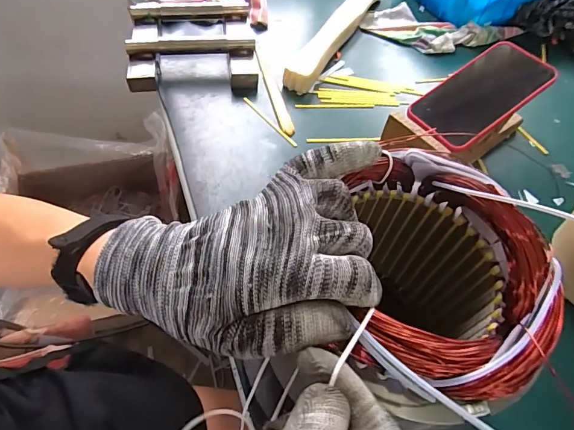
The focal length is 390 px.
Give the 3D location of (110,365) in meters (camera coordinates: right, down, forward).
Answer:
(-0.236, 0.198, 0.522)

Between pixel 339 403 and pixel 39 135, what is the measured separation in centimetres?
92.9

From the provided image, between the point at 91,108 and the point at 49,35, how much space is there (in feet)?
0.746

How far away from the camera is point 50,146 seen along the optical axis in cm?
85.3

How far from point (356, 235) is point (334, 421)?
8.0 centimetres

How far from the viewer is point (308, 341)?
0.178 m

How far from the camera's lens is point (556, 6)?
2.120 feet

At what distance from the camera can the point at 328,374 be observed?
166mm

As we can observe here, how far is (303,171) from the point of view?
215mm

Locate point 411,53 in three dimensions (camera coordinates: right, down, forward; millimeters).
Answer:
(197, -259, 627)

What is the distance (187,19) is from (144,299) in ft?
1.691

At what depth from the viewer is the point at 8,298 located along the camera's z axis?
70.3 centimetres

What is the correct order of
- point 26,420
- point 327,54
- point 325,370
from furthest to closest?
1. point 327,54
2. point 26,420
3. point 325,370

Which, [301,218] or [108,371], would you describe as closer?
[301,218]

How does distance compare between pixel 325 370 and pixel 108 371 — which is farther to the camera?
pixel 108 371

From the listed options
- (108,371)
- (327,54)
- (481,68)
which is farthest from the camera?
(481,68)

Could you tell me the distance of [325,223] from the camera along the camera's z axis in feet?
0.645

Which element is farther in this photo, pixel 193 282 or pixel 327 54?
pixel 327 54

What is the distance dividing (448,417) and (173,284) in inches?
5.69

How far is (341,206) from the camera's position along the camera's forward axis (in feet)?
0.670

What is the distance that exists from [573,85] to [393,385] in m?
0.669

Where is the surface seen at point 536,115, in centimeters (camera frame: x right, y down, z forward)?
(39.5, -16.1, 64.7)

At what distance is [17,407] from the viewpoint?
402 millimetres
